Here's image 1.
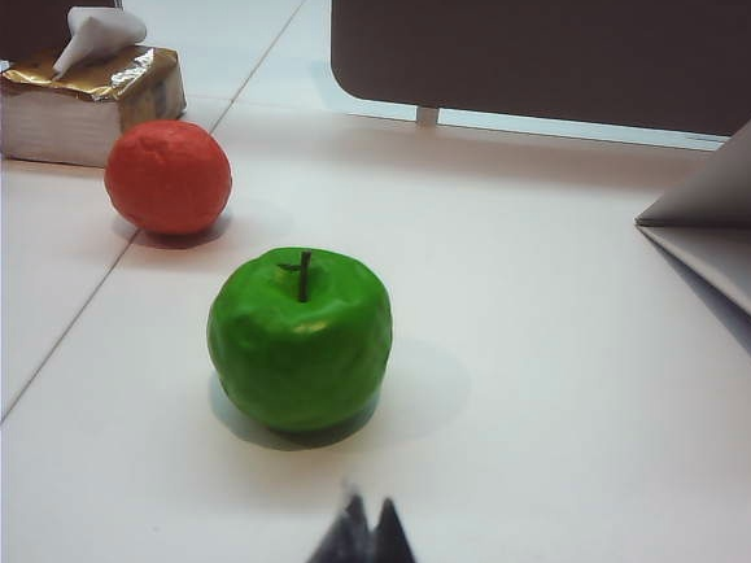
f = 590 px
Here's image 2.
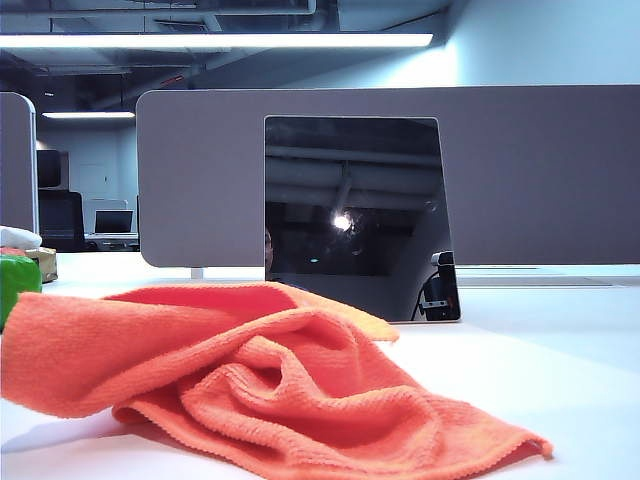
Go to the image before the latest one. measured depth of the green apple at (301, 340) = 233 mm
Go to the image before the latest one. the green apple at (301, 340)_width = 79 mm
